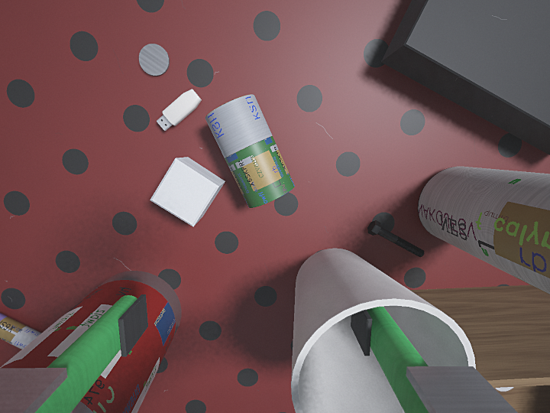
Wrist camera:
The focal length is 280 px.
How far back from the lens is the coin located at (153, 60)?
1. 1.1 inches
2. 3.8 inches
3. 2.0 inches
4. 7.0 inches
4
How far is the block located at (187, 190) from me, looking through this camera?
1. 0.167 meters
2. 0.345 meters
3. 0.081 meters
1
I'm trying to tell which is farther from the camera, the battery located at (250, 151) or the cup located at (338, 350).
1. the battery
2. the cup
2
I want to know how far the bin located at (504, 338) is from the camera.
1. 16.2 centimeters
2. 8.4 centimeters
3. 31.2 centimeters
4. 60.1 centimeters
1
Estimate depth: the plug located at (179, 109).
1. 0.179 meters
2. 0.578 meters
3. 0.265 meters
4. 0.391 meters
1
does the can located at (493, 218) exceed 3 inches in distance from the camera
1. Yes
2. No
1
